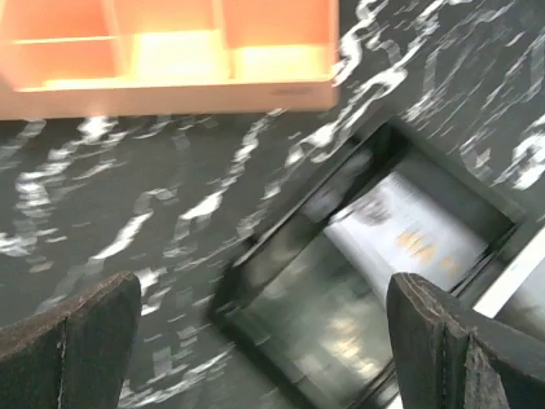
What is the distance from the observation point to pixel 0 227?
410 mm

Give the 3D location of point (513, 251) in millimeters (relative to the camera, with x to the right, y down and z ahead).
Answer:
(135, 27, 280)

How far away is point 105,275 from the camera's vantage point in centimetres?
38.5

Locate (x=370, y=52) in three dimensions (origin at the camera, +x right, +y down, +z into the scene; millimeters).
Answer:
(83, -127, 428)

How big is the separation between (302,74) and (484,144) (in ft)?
0.503

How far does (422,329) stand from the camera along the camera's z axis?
0.110 meters

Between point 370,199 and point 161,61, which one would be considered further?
point 161,61

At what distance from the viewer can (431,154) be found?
1.002 feet

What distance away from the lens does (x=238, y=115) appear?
42.1cm

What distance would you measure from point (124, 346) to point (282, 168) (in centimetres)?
28.0

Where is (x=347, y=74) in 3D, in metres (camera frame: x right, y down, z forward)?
(0.062, -0.107, 0.423)

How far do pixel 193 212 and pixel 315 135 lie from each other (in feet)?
0.372

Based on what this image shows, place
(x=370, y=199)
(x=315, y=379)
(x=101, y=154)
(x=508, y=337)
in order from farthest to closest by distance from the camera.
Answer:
(x=101, y=154)
(x=370, y=199)
(x=315, y=379)
(x=508, y=337)

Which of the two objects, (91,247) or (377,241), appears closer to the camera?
(377,241)

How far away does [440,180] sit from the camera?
31.8 cm

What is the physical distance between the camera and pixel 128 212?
402mm

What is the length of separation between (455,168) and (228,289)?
15.3cm

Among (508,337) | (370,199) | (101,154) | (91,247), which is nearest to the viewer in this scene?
(508,337)

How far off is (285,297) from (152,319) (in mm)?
99

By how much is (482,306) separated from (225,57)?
0.258 metres

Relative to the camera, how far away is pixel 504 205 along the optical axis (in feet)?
0.951

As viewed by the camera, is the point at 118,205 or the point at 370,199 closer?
the point at 370,199

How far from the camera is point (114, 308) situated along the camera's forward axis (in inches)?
4.85
